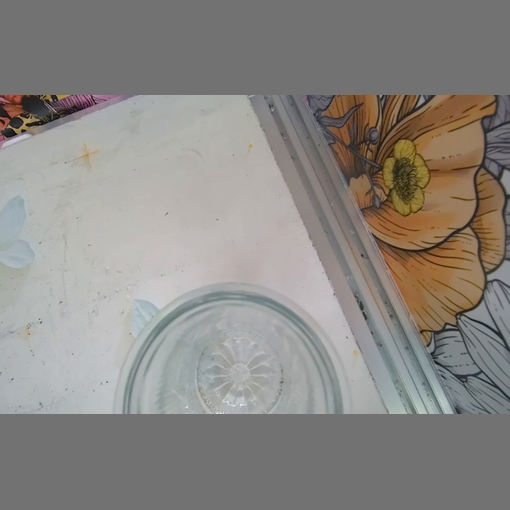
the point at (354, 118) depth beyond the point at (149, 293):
2 inches
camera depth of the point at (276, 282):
11 inches
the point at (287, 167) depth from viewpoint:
14 inches
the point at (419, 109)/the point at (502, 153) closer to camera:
The point at (502, 153)
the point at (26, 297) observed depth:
11 inches
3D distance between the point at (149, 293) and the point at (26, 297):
5 inches
